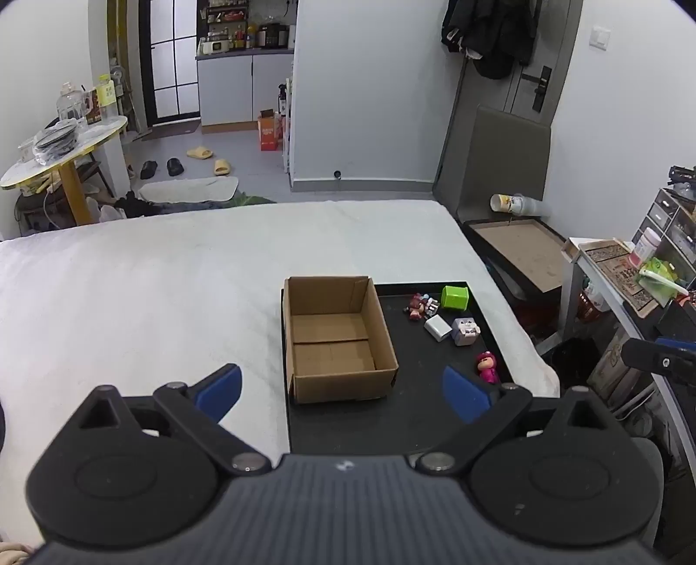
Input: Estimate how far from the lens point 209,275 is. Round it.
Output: approximately 0.68 m
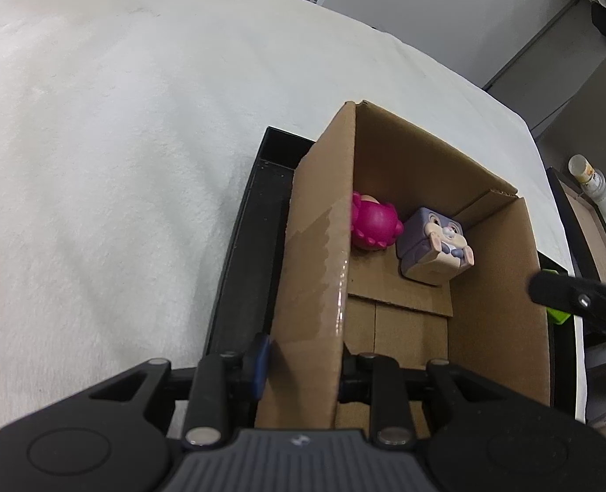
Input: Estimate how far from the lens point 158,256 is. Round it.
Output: approximately 0.19 m
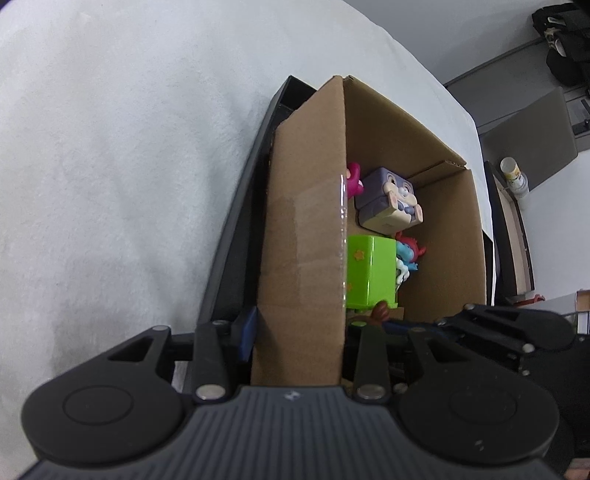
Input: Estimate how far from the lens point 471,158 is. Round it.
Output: approximately 0.48 m
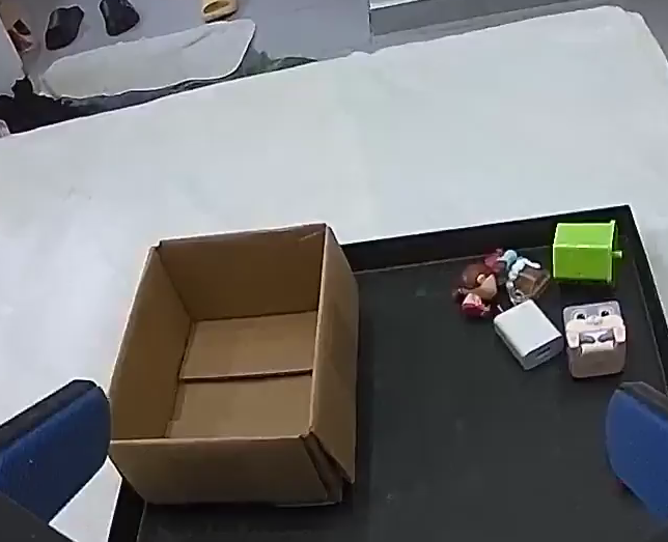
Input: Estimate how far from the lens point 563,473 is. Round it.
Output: approximately 0.50 m
